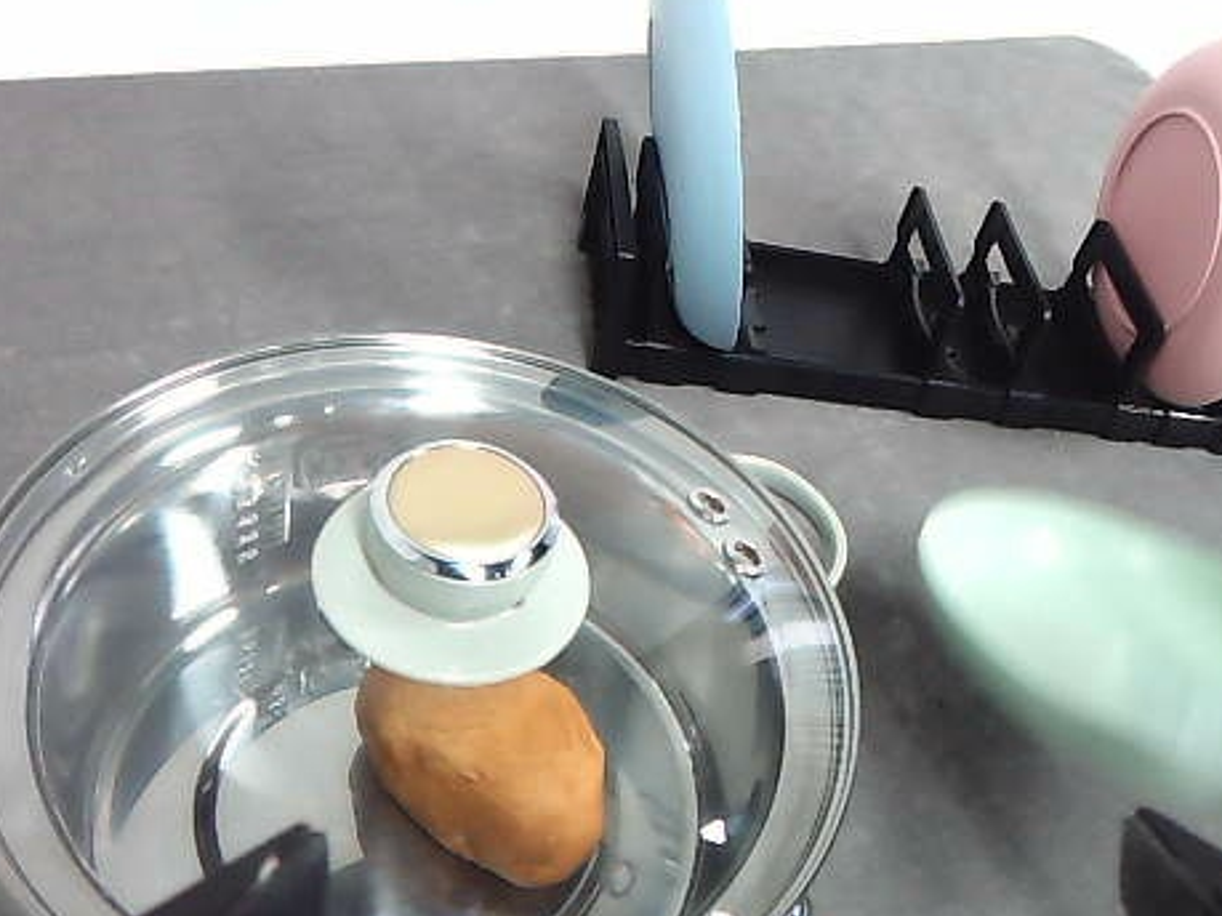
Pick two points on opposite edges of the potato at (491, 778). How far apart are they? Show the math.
Physical size ≈ 7.2 cm
Endpoints: (378, 776), (601, 780)
Size in pixels = √((601 - 378)² + (780 - 776)²) = 223 px
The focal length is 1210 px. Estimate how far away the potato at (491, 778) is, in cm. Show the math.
Distance from the camera = focal length × physical size / size in pixels = 1210 × 7.2 / 223 = 39.1 cm
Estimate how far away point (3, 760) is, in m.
0.293
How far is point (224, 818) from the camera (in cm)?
39.9
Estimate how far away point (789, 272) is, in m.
0.739
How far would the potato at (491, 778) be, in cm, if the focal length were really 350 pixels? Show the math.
Distance from the camera = focal length × physical size / size in pixels = 350 × 7.2 / 223 = 11.3 cm
